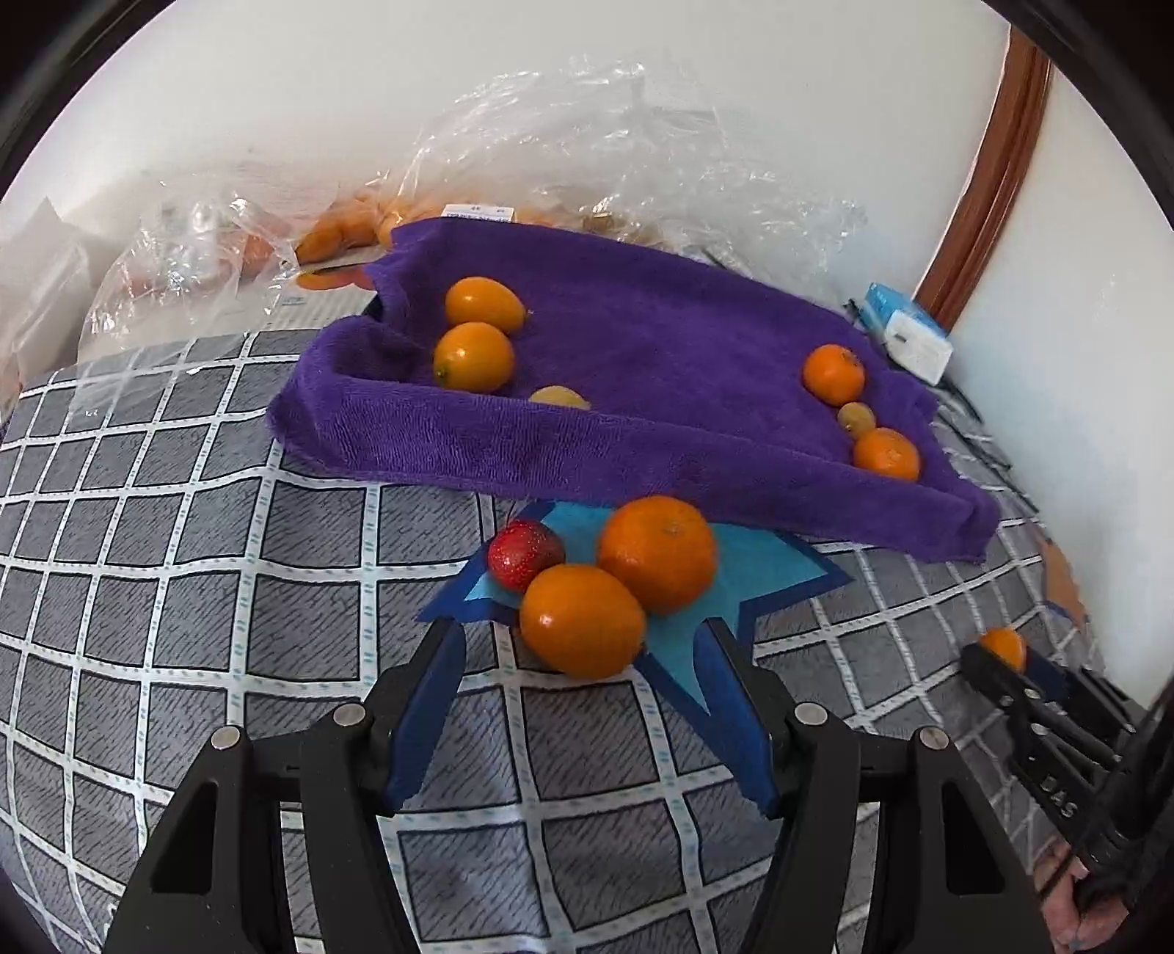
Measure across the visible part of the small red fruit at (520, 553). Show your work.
True size ≈ 2.3 cm
Edge pixels: (492, 576), (552, 530)
Size in pixels = sqrt((552 - 492)^2 + (576 - 530)^2) = 76 px
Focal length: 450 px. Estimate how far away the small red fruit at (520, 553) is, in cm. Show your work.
Distance = focal length * true size / size in pixels = 450 * 2.3 / 76 = 13.6 cm
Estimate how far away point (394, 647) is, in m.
0.120
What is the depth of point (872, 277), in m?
0.462
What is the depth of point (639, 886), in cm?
8.8
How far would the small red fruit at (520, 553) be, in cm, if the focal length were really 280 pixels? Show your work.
Distance = focal length * true size / size in pixels = 280 * 2.3 / 76 = 8.5 cm
